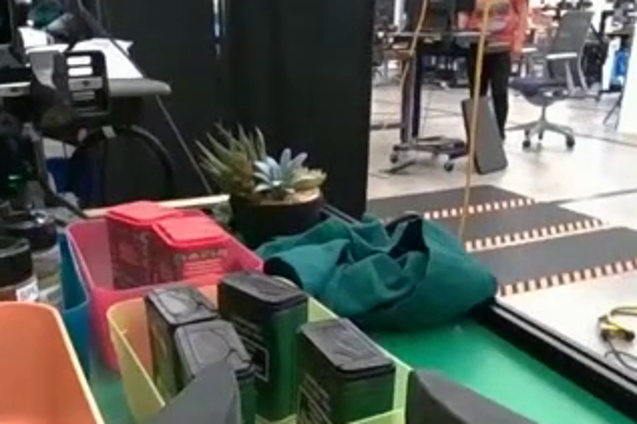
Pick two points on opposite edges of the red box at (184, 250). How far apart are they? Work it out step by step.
True size ≈ 5.9 cm
Opposite edges: (153, 250), (228, 250)
Size in the image = 228 - 153 = 75 px
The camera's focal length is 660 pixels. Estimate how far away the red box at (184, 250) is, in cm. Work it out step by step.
Distance from the camera = focal length · true size / size in the image = 660 · 5.9 / 75 = 51.9 cm
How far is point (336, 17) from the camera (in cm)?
215.9
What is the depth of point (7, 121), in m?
0.53
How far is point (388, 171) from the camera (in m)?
4.85
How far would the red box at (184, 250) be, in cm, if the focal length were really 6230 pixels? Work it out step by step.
Distance from the camera = focal length · true size / size in the image = 6230 · 5.9 / 75 = 490.1 cm
